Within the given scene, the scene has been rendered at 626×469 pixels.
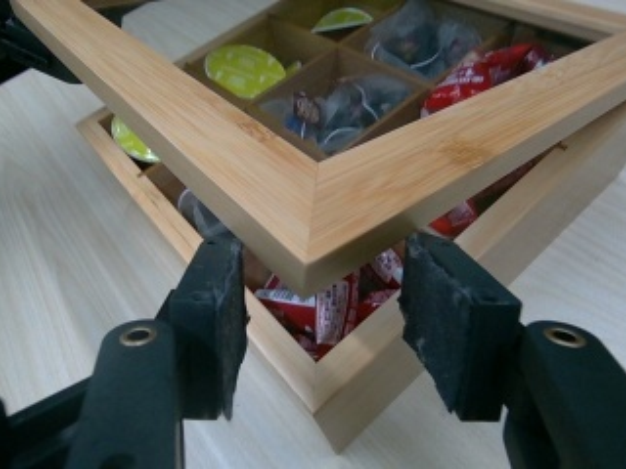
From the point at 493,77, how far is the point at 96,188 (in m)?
0.29

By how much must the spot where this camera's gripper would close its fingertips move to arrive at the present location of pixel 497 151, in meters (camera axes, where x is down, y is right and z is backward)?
(-0.029, 0.048, -0.005)

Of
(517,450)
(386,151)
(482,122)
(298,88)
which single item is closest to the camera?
(517,450)

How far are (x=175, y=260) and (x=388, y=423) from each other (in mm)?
161

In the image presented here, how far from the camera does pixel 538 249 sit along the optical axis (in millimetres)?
229

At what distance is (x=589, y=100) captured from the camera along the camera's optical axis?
0.15 metres

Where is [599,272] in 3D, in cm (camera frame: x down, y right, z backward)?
(2.0, 14.8, -22.8)

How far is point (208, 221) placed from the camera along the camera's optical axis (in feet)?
0.70

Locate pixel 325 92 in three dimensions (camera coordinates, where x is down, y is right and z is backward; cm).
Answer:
(-8.5, 0.7, -25.6)

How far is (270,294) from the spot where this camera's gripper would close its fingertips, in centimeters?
8.7

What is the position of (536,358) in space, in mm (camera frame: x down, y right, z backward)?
(18, 33, -64)

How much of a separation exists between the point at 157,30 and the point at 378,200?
47.7 centimetres

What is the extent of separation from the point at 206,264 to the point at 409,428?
15.6 centimetres

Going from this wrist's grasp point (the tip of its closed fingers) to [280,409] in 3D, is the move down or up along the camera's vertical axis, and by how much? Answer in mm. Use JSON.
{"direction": "down", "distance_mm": 80}

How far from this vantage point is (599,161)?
199 mm

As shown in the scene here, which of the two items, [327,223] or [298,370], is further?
[298,370]

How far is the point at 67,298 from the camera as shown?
268mm

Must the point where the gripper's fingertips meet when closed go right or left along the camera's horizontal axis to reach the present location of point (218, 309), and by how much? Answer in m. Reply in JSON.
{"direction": "left", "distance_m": 0.017}

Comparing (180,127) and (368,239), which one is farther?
(180,127)

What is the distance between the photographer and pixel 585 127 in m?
0.19

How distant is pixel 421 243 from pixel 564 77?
0.409 feet

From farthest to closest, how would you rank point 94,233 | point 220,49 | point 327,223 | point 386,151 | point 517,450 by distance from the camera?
1. point 94,233
2. point 220,49
3. point 386,151
4. point 327,223
5. point 517,450

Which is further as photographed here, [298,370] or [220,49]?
[220,49]

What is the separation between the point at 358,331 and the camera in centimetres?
14.8

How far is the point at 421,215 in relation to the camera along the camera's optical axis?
0.10 m

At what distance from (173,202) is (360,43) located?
0.15 metres

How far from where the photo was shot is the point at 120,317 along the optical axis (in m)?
0.25
